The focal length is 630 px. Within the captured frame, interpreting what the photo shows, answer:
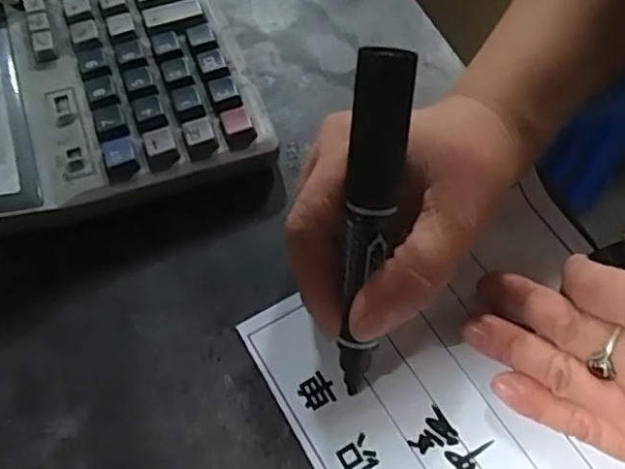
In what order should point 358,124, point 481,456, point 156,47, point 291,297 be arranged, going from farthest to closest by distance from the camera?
point 156,47
point 291,297
point 481,456
point 358,124

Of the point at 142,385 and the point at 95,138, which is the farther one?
the point at 95,138

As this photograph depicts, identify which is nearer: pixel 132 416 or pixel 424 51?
pixel 132 416

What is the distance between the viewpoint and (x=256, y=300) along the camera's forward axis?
0.27 metres

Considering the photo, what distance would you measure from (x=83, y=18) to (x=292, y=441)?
0.23m

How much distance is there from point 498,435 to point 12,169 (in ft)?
0.75

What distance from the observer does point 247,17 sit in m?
0.36

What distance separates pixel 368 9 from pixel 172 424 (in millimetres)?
249

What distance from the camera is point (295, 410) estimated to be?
0.25 meters

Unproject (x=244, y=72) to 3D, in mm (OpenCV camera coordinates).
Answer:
(-34, -81, 317)

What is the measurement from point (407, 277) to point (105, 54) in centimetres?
19.8

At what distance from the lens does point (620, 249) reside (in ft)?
0.78

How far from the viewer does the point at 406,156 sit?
8.47 inches

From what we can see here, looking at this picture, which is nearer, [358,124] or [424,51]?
[358,124]

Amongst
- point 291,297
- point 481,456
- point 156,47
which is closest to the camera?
point 481,456

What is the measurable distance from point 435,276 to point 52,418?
0.520 feet

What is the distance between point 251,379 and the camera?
253 mm

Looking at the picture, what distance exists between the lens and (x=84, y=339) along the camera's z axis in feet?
0.87

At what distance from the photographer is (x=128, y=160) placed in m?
0.28

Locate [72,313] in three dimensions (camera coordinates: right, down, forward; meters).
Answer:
(-0.101, 0.033, 0.272)

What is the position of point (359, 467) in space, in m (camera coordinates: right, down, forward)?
(0.018, 0.087, 0.235)

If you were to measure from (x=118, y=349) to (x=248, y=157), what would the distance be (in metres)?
0.10

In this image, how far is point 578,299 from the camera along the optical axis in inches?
8.91
